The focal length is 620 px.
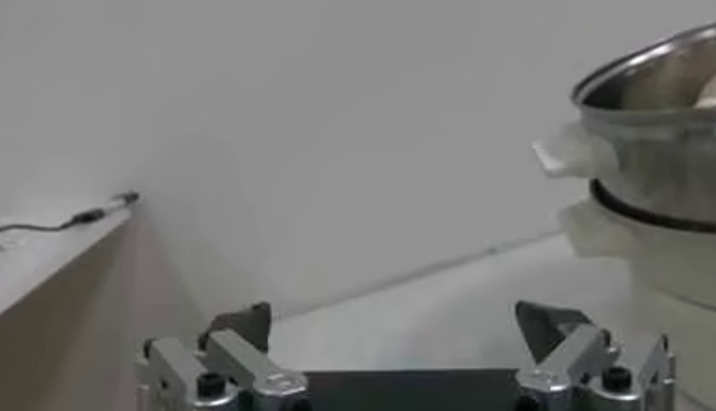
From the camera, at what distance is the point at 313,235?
2.628 ft

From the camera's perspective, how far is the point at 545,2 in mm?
712

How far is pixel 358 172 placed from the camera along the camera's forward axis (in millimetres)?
776

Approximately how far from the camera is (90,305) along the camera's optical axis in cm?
83.1

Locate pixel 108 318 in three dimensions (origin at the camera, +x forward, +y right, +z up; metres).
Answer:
(0.837, -0.338, -0.153)

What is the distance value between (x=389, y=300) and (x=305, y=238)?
5.27 inches

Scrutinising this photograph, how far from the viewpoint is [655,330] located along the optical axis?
42.6cm

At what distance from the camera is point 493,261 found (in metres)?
0.777

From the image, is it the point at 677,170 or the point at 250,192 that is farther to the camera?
the point at 250,192

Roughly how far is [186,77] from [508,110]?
1.303 ft

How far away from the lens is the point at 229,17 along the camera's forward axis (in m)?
0.724

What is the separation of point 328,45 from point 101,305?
46.2cm

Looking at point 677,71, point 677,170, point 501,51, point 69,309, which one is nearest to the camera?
point 677,170

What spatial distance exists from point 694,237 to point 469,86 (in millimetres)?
430

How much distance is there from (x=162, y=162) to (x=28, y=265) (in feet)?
0.684

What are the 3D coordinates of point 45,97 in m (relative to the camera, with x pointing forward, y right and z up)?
(0.753, -0.389, 0.134)

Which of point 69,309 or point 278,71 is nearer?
point 278,71

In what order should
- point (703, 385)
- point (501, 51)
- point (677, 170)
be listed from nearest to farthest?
point (677, 170)
point (703, 385)
point (501, 51)

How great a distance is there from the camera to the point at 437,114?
0.754 m

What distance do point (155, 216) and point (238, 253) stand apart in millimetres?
118

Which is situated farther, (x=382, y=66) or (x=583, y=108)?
(x=382, y=66)

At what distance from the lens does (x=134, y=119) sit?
760 mm

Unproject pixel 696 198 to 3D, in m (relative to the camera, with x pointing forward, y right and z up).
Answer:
(0.344, 0.191, 0.004)
